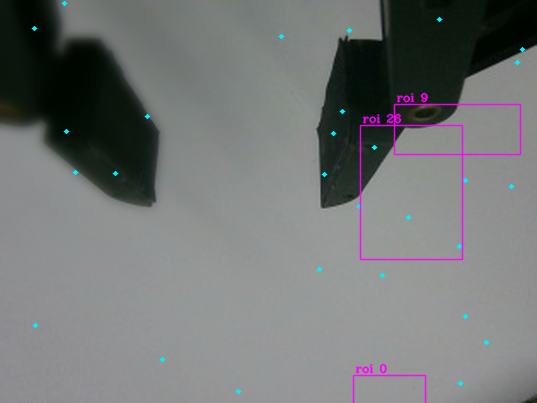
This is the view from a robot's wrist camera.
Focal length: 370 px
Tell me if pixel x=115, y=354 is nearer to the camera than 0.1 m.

No

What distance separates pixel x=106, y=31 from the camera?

About 0.175 m

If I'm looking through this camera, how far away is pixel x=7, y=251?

About 0.226 m

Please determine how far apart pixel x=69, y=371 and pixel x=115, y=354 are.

About 0.040 m

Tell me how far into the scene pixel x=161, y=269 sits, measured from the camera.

About 0.245 m

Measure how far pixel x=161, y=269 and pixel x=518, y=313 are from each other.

About 0.290 m

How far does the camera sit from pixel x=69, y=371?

About 0.281 m

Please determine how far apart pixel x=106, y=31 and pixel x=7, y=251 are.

About 0.148 m

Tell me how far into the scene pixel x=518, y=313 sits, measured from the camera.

About 0.306 m

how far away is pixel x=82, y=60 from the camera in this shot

About 0.075 m

